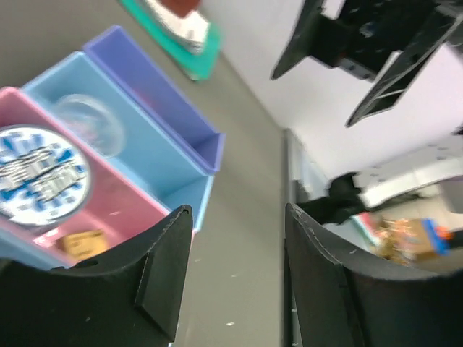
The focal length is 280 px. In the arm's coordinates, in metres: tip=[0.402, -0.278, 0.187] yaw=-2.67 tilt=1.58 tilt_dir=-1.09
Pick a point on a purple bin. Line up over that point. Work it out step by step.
Purple bin: pixel (113, 50)
Spot straight below the gripper: (84, 283)
Gap right in the picture ≈ -0.077 m, ignoring height (the point only appears right of the landing spot because of the viewpoint)
Gap up in the picture ≈ 0.210 m
Picture right, in the arm's axes = (cos(yaw), sin(yaw)) = (cos(-2.67), sin(-2.67)) = (-0.891, -0.454)
Picture up, in the arm's axes = (-sin(yaw), cos(yaw)) = (0.454, -0.891)
Move = gap right · picture right + gap up · picture up = -0.077 · (-0.891, -0.454) + 0.210 · (0.454, -0.891) = (0.164, -0.152) m
Target = tip + move = (0.402, -0.278) + (0.164, -0.152) = (0.566, -0.430) m
Distance to move = √(0.164² + (-0.152)²) = 0.224 m
Lined up already (within 0.02 m)? 0.224 ≥ 0.02, so no
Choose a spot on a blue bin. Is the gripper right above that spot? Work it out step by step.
Blue bin: pixel (152, 160)
Spot straight below the gripper: (84, 283)
Gap right in the picture ≈ 0.009 m
Gap up in the picture ≈ 0.122 m
Picture right, in the arm's axes = (cos(yaw), sin(yaw)) = (cos(-2.67), sin(-2.67)) = (-0.891, -0.454)
Picture up, in the arm's axes = (-sin(yaw), cos(yaw)) = (0.454, -0.891)
Move = gap right · picture right + gap up · picture up = 0.009 · (-0.891, -0.454) + 0.122 · (0.454, -0.891) = (0.047, -0.113) m
Target = tip + move = (0.402, -0.278) + (0.047, -0.113) = (0.449, -0.391) m
Distance to move = √(0.047² + (-0.113)²) = 0.122 m
Lined up (within 0.02 m)? 0.122 ≥ 0.02, so no
